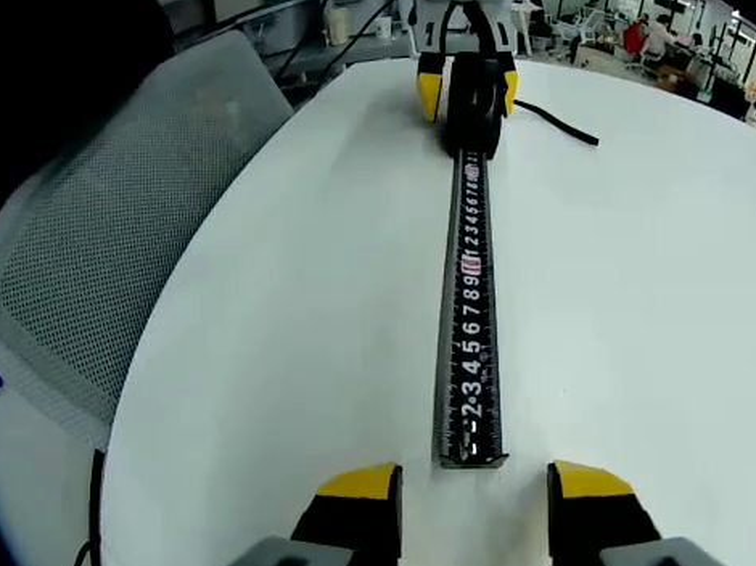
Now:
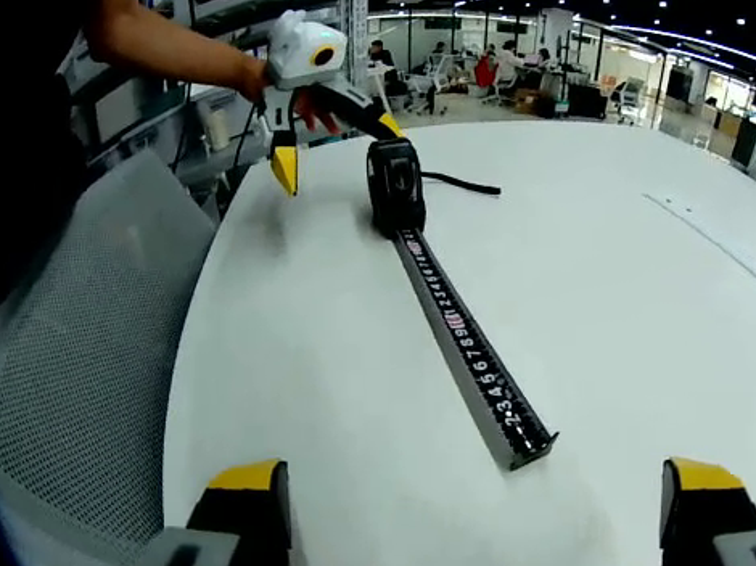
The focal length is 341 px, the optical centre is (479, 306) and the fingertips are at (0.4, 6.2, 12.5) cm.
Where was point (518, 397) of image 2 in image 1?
[493, 385]
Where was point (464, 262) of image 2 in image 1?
[521, 204]
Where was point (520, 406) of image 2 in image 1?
[489, 396]
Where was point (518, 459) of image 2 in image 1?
[452, 461]
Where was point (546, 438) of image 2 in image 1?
[496, 452]
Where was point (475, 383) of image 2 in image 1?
[451, 348]
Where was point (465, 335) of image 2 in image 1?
[474, 285]
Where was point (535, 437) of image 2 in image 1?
[485, 444]
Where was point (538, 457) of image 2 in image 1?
[477, 467]
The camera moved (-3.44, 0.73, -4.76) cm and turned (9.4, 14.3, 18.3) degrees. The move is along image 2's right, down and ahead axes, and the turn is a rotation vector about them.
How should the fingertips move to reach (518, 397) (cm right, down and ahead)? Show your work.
Match in image 1: (493, 385)
Lens distortion: small
Corrected for the turn = (493, 385) rotated by (-9.4, -14.3, -18.3) degrees = (442, 452)
Parallax in x = 442 − 518 = -76 px
Pixels from centre = 442 − 479 = -37 px
Depth = (focal length × move right − pixels from centre × move ahead) ÷ parallax = (341 × (-3.44) − (-37) × (-4.76)) ÷ (-76) = (-1173.04 − 176.12) ÷ (-76) = -1349.16 ÷ (-76) = 17.8 cm
Right of the camera ≈ 2.1 cm
Down from the camera ≈ 4.9 cm
Offset = (right, down, depth) − fingertips = (2.1, 4.9, 17.8) − (0.4, 6.2, 12.5) = (1.7, -1.3, 5.3) cm
Would closing now pinch that exact spot? no
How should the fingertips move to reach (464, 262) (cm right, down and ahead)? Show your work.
Match in image 1: (521, 204)
Lens distortion: small
Corrected for the turn = (521, 204) rotated by (-9.4, -14.3, -18.3) degrees = (412, 267)
Parallax in x = 412 − 464 = -52 px
Pixels from centre = 412 − 479 = -67 px
Depth = (focal length × move right − pixels from centre × move ahead) ÷ parallax = (341 × (-3.44) − (-67) × (-4.76)) ÷ (-52) = (-1173.04 − 318.92) ÷ (-52) = -1491.96 ÷ (-52) = 28.7 cm
Right of the camera = (x − centre x) × depth ÷ focal length = (464 − 479) × 28.7 ÷ 341 = -1.3 cm
Down from the camera = (y − centre y) × depth ÷ focal length = (262 − 306) × 28.7 ÷ 341 = -3.7 cm
Offset = (right, down, depth) − fingertips = (-1.3, -3.7, 28.7) − (0.4, 6.2, 12.5) = (-1.7, -9.9, 16.2) cm
Would closing now pinch that exact spot? no
